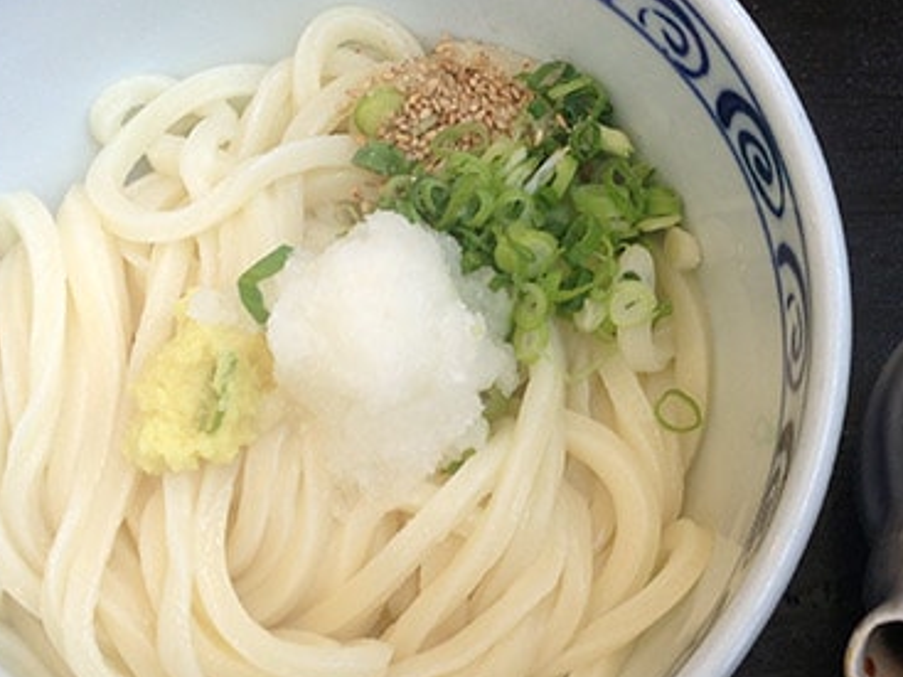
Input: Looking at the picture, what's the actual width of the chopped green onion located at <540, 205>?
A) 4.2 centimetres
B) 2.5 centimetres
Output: A
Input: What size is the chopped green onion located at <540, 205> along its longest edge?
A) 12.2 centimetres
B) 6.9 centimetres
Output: B
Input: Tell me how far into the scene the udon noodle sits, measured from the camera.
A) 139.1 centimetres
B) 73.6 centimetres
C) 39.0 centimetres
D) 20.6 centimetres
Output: C
